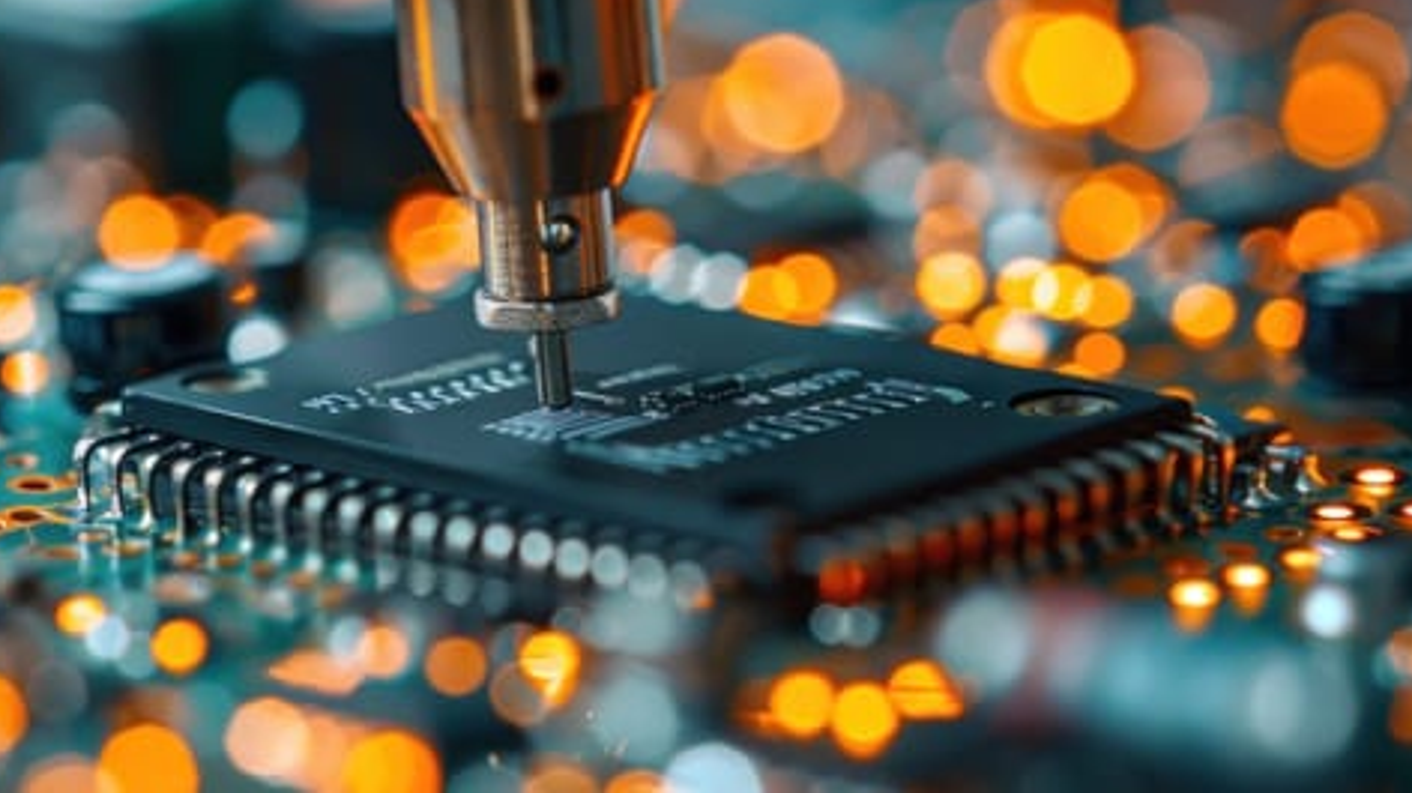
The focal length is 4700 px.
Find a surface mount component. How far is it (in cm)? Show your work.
Position in the image: (662, 456)
Edge pixels: (79, 447), (1228, 465)
Size in the image = √((1228 - 79)² + (465 - 447)²) = 1149 px
Real size ≈ 2.2 cm
Distance = focal length × real size / size in the image = 4700 × 2.2 / 1149 = 9.0 cm
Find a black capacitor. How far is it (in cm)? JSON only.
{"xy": [1386, 318], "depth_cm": 9.9}
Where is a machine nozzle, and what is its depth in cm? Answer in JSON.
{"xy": [533, 121], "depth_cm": 8.7}
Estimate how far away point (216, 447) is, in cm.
9.2
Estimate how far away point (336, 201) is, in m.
0.126
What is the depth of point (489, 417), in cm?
9.1
